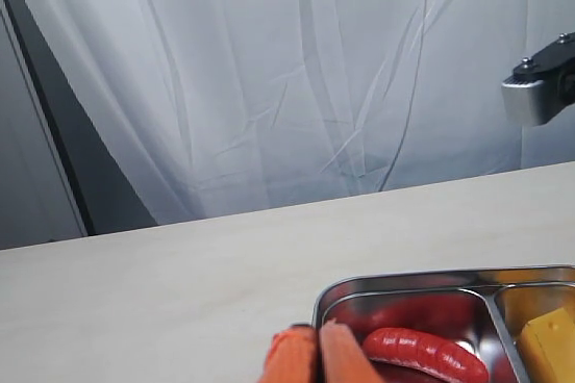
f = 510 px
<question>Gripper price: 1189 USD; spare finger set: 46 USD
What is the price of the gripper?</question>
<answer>The gripper costs 1189 USD.</answer>
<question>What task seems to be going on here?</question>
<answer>Handling food items in a tray</answer>
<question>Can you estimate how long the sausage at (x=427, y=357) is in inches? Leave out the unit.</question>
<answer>3.8</answer>
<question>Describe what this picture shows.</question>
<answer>A gripper with orange-red fingers is near a divided metal tray holding a red sausage and a yellow block, on a pale table with a white curtain behind it.</answer>
